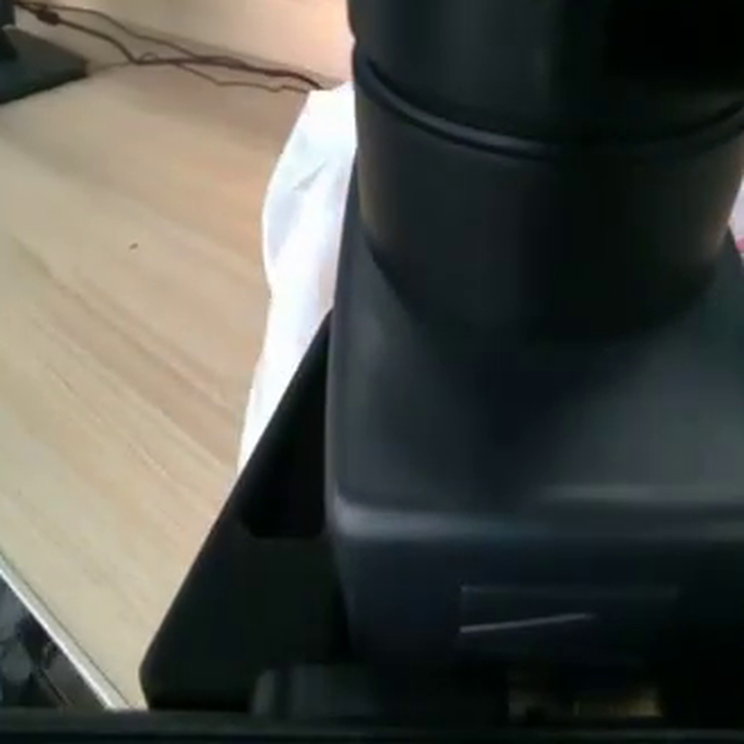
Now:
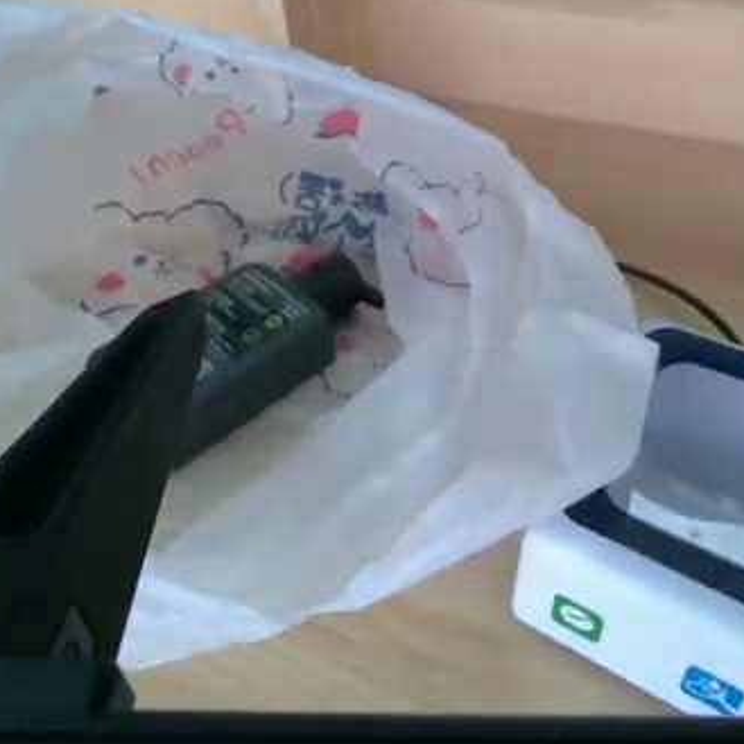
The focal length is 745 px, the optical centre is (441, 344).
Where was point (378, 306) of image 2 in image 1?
out of view
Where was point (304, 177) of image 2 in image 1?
hidden
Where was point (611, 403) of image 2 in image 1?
out of view
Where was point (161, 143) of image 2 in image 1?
hidden
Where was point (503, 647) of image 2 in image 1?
out of view
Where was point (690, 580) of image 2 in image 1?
out of view
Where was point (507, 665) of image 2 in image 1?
out of view
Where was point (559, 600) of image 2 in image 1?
out of view
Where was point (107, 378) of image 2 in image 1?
on the gripper
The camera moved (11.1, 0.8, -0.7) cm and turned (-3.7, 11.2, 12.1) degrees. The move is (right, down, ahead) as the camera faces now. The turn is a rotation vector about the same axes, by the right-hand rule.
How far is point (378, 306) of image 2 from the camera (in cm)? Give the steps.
In image 1: out of view, so can't triangulate
Estimated depth ≈ 39.0 cm
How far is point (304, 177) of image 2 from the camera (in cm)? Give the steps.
In image 1: hidden, so can't triangulate
Estimated depth ≈ 43.5 cm
